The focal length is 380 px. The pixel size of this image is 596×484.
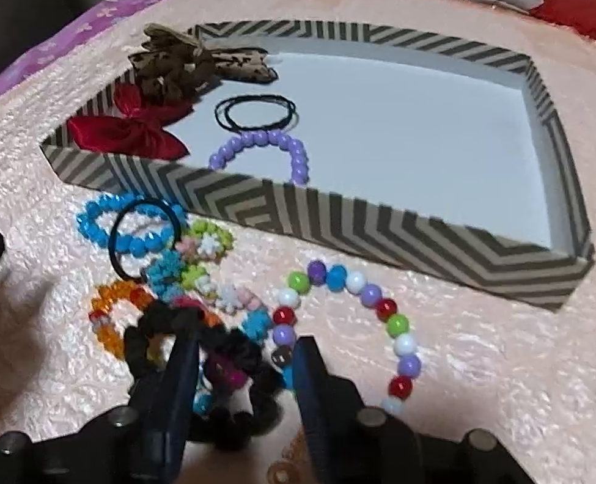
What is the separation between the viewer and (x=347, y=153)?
226mm

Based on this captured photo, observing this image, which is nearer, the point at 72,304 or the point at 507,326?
the point at 507,326

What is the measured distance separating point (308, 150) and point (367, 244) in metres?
0.090

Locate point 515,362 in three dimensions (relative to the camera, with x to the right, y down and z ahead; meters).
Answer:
(0.095, 0.049, 0.135)

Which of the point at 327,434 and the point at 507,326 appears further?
the point at 507,326

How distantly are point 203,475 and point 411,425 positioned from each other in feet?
0.259

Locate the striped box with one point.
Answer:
(562, 177)

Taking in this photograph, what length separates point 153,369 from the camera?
0.442ft

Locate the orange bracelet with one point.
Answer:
[110, 314]

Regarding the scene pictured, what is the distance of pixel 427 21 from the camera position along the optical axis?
0.408 meters

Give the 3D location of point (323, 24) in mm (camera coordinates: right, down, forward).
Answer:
(30, -199, 303)

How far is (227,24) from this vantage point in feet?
1.088

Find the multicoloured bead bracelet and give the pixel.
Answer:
[356, 321]

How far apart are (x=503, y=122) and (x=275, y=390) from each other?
0.244m

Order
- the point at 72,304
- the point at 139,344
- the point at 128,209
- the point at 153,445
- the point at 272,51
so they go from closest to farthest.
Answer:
the point at 153,445, the point at 139,344, the point at 72,304, the point at 128,209, the point at 272,51

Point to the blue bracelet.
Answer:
(123, 222)

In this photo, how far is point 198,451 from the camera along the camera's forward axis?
121 millimetres

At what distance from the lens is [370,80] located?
0.937ft

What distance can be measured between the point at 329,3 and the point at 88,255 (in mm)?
500

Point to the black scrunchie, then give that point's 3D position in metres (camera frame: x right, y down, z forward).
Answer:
(231, 369), at (-0.024, 0.048, 0.133)

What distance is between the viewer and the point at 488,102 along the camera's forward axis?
0.258m

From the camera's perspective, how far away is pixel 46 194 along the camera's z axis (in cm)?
23.4
